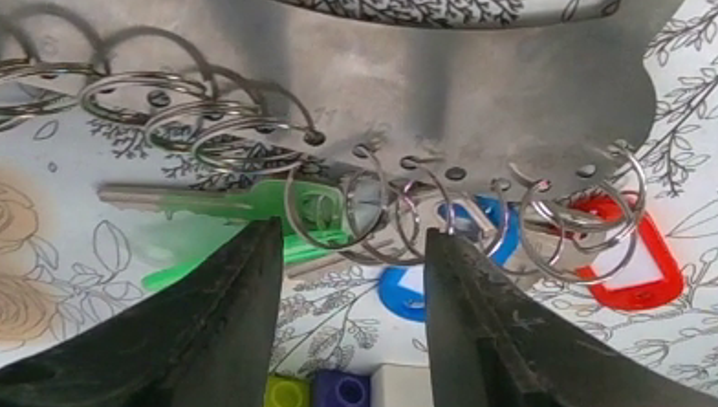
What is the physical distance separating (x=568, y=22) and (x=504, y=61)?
1.3 centimetres

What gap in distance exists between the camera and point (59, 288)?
0.201 meters

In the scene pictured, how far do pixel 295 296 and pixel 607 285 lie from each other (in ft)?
0.256

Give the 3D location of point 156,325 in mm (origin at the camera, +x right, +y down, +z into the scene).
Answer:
(-24, 14, 96)

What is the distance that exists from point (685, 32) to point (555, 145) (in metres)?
0.032

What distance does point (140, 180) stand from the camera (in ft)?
0.552

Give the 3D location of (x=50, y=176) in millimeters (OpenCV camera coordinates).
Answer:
(-66, -6, 167)

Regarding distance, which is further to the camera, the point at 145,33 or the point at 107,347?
the point at 145,33

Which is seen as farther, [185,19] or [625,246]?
[625,246]

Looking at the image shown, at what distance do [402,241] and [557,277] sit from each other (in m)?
0.040

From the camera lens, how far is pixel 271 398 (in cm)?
22.9

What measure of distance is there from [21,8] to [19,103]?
2.4 cm

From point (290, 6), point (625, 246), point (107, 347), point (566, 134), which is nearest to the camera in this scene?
point (107, 347)

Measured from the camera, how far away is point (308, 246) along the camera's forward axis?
18.2cm

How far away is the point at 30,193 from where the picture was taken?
17.1 centimetres

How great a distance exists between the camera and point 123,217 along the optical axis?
0.586ft

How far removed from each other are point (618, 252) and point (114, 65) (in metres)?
0.119

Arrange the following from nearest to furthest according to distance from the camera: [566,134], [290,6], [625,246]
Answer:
[290,6], [566,134], [625,246]

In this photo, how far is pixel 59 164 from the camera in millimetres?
164

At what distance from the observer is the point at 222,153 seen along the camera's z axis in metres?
0.162

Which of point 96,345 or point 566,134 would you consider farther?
point 566,134

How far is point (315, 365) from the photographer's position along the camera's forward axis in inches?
9.20

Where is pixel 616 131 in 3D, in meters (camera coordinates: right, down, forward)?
(0.050, -0.014, 0.153)
